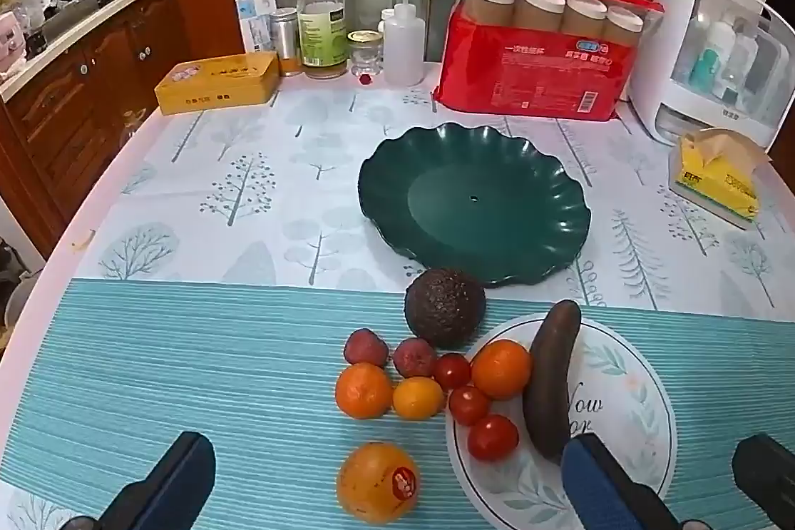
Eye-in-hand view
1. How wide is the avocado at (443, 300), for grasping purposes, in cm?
roughly 6.0 cm
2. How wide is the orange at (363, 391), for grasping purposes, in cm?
roughly 3.9 cm
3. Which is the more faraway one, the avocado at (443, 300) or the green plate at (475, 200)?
the green plate
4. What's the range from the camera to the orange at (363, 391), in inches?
roughly 11.6 in
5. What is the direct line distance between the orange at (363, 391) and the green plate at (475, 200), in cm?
roughly 25.0 cm
